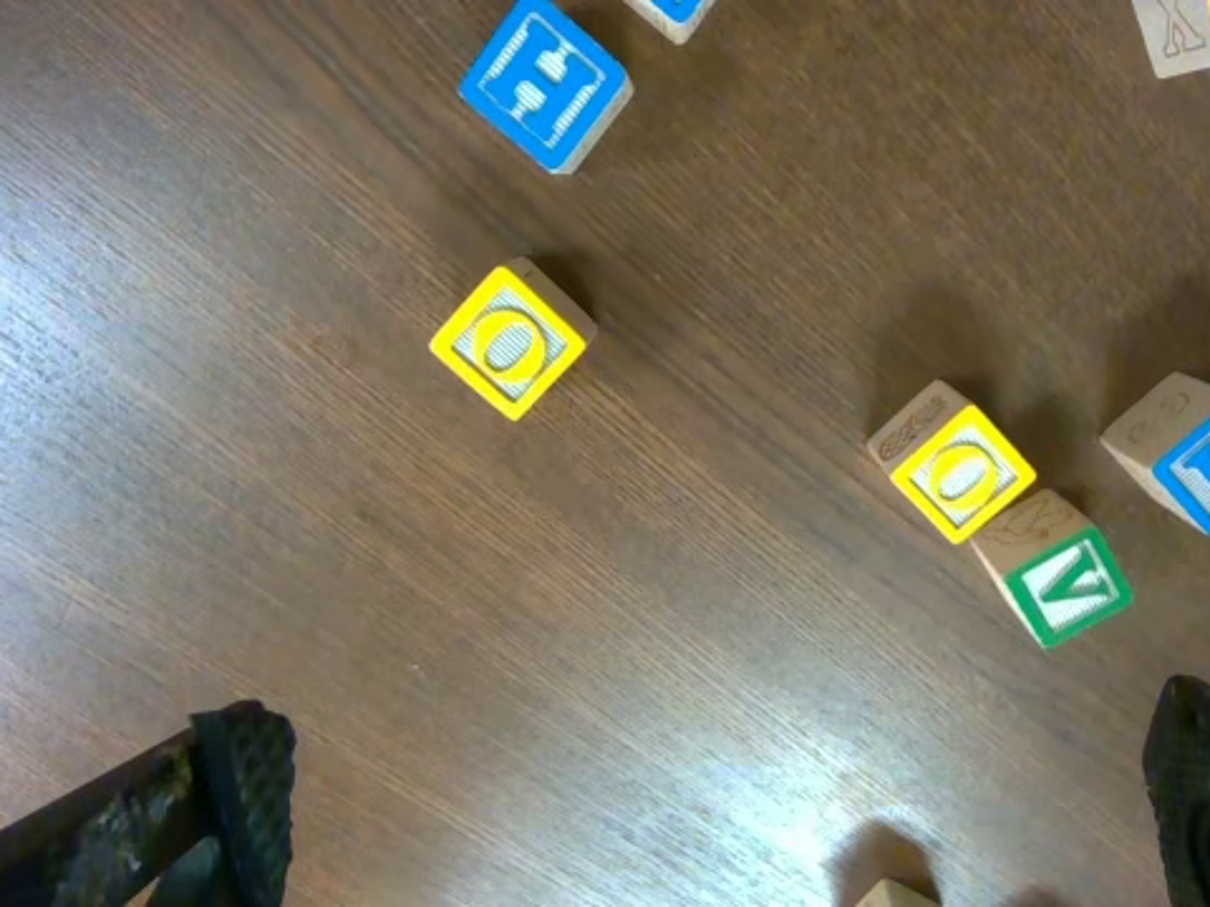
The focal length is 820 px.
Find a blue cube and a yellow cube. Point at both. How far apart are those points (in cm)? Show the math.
Blue cube: pixel (545, 84), depth: about 19.4 cm
Yellow cube: pixel (949, 457), depth: about 22.3 cm
Difference across the image: about 13.7 cm
Depth difference = 22.3 - 19.4 = 2.9 cm
Distance = sqrt(difference across the image^2 + depth difference^2) = sqrt(13.7^2 + 2.9^2) = 14.0 cm
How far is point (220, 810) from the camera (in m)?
0.077
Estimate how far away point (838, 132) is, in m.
0.225
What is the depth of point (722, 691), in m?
0.281
